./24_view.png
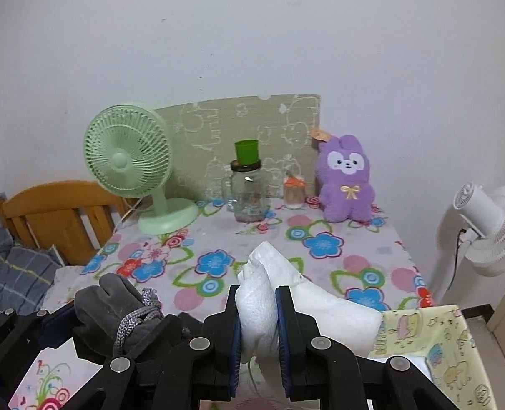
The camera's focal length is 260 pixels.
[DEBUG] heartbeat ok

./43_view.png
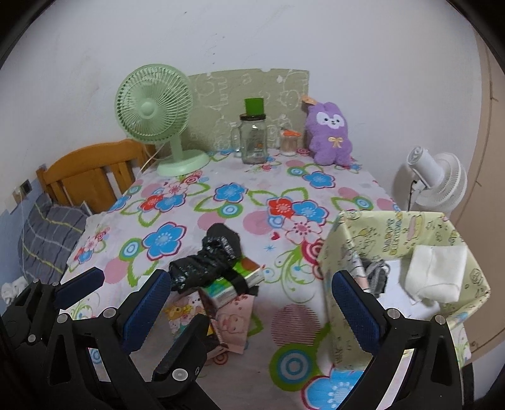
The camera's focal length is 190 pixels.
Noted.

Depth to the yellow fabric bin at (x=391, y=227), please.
About 19.5 cm from the camera.
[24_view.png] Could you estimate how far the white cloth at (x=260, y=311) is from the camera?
Around 10.5 cm.
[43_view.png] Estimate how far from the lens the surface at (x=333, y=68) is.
45.4 cm from the camera.
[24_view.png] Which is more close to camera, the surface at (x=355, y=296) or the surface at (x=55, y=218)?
I'd say the surface at (x=355, y=296).
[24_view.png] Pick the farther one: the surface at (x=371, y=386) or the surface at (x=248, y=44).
My answer is the surface at (x=248, y=44).
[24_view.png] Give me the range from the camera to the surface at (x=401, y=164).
It's 63.7 cm away.
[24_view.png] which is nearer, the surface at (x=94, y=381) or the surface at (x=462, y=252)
The surface at (x=94, y=381), it seems.
